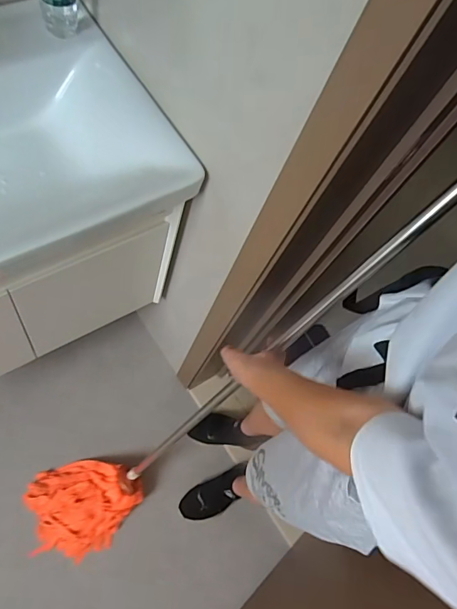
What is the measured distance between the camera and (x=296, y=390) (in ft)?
1.635

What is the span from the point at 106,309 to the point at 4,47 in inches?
22.91

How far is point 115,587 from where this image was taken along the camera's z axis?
1177mm

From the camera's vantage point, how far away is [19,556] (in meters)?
1.153

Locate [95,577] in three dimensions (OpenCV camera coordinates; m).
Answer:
(-0.410, 0.842, 1.177)

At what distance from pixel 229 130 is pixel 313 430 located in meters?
0.545

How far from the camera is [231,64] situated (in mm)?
704

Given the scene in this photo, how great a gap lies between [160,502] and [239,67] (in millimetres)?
1154

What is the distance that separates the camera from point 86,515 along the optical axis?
44.96 inches

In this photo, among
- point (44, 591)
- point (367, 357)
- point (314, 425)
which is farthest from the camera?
point (44, 591)

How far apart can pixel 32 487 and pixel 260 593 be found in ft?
2.363

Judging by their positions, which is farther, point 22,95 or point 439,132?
point 22,95

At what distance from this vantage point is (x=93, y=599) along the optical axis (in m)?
1.145

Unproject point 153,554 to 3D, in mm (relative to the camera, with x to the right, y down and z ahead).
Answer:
(-238, 789, 1229)

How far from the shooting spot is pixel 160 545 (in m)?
1.236

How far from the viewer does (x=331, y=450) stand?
0.404 metres

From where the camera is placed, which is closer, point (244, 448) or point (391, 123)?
point (391, 123)

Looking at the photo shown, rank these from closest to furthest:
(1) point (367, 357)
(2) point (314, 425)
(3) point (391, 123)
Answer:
(2) point (314, 425), (1) point (367, 357), (3) point (391, 123)

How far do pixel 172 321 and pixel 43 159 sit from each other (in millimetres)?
572

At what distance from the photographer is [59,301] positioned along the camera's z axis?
102.9cm

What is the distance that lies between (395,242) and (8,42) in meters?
0.785

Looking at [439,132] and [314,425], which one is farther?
[439,132]

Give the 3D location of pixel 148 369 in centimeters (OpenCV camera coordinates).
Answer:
(-29.9, 24.8, 152.0)
